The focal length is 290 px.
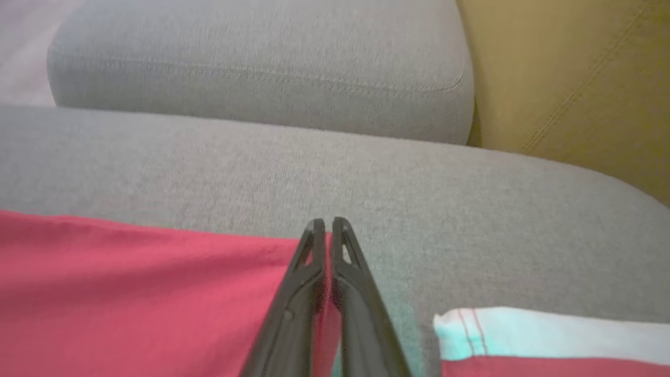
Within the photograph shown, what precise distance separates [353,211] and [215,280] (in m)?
0.083

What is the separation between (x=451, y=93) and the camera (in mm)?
326

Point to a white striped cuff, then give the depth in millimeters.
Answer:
[565,334], 100 millimeters

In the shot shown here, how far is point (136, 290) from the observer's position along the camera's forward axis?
4.86 inches

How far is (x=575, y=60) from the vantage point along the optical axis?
27.0 centimetres

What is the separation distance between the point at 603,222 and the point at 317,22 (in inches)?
12.66

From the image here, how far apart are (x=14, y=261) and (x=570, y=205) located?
1.047ft

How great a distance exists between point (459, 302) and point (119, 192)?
7.71 inches

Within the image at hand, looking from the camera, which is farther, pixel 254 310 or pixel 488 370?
pixel 254 310

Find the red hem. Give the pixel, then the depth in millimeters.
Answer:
(113,299), 121 millimeters

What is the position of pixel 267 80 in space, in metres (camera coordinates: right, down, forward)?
(-0.072, -0.115, 0.313)

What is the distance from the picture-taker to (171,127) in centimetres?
21.8

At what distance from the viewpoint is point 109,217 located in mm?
150

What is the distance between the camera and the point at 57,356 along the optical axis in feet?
0.348

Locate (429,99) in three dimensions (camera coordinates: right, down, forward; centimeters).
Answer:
(10.1, -9.6, 32.0)

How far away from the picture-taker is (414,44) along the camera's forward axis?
334mm

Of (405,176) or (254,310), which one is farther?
(405,176)

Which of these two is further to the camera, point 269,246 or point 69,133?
point 69,133

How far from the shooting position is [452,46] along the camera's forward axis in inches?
13.89
